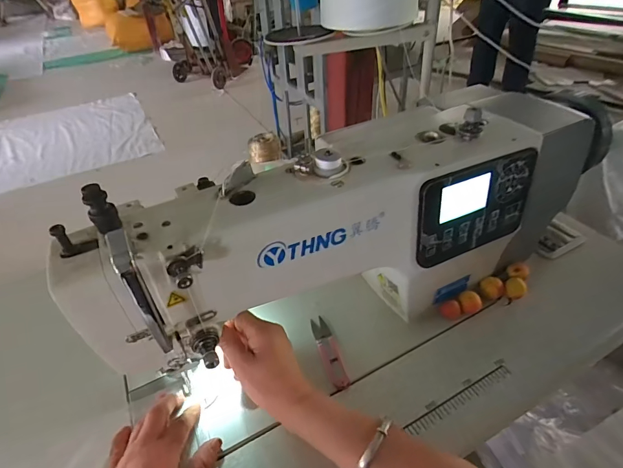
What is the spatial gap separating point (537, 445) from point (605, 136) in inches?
21.75

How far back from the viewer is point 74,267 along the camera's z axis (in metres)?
0.264

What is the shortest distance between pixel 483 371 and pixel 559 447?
0.411m

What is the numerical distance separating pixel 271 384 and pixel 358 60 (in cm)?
82.6

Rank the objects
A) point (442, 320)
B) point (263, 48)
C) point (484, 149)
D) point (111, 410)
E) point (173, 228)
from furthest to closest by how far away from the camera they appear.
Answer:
1. point (263, 48)
2. point (442, 320)
3. point (111, 410)
4. point (484, 149)
5. point (173, 228)

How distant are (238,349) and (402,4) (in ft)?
1.828

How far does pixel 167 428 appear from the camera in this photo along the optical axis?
361 millimetres

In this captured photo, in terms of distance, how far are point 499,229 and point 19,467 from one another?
1.782 feet

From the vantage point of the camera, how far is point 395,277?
0.426 meters

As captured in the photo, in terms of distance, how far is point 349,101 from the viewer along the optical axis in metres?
1.010

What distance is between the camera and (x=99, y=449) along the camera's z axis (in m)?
0.373

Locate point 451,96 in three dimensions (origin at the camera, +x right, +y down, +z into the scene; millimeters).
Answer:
(209, -206, 558)

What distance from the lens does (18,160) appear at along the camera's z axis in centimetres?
221.7

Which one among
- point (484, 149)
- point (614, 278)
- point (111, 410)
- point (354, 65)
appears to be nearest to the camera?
point (484, 149)

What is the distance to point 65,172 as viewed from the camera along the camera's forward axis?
2.191 m

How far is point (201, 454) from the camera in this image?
353 mm

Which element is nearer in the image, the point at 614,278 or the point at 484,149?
the point at 484,149

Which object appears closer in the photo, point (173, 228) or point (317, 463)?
point (173, 228)

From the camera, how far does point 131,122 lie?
2.611 meters

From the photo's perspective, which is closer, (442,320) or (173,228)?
(173,228)

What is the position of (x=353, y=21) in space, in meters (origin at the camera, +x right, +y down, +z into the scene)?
(0.066, -0.332, 0.586)

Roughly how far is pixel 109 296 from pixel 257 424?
217mm

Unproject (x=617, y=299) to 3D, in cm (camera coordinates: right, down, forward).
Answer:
(48.8, 10.4, 59.2)
